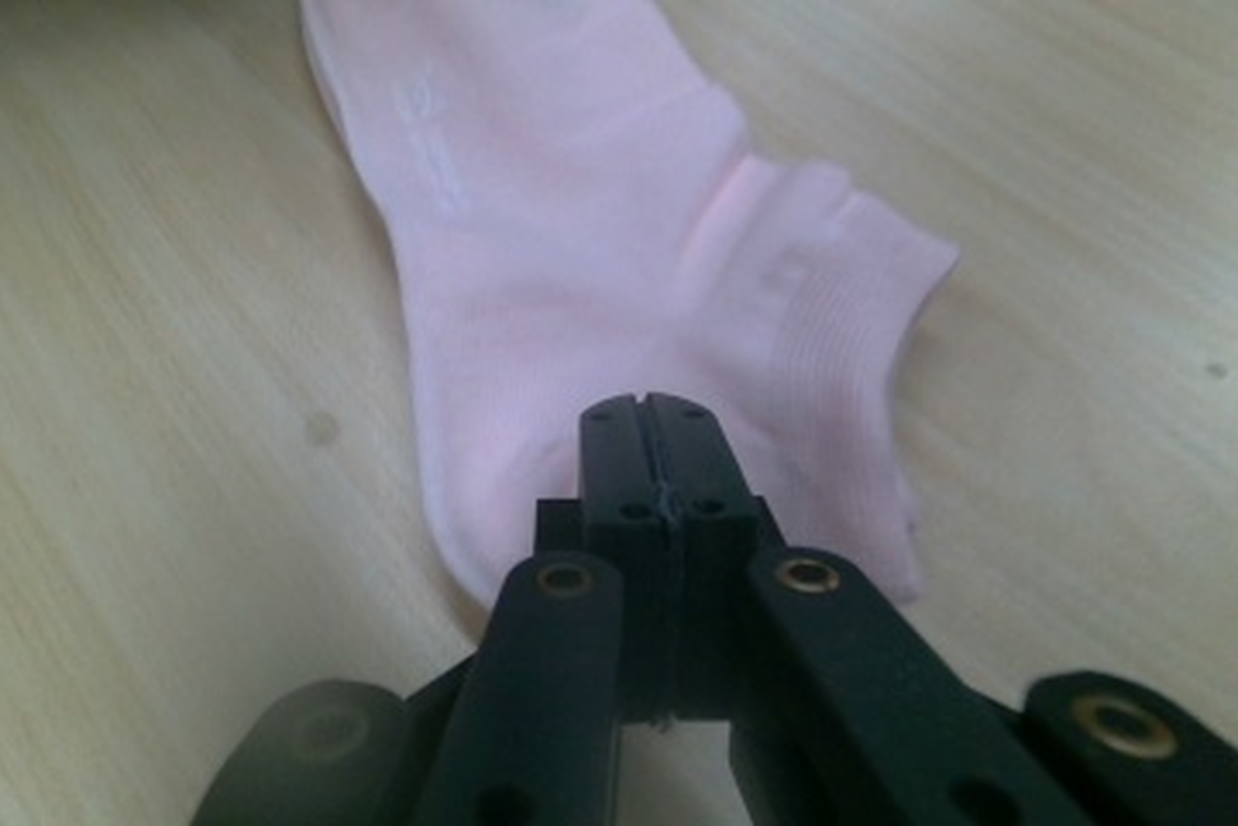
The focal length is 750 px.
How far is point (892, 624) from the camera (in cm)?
6.2
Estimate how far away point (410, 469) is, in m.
0.117
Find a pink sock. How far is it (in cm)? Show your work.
Location: (631, 263)
Endpoints: (402, 301), (925, 296)
Span in pixels = sqrt((925 - 402)**2 + (301 - 296)**2) = 523 px
Physical span ~ 8.0 cm
Distance = focal length * physical span / span in pixels = 750 * 8.0 / 523 = 11.5 cm
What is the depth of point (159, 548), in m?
0.117
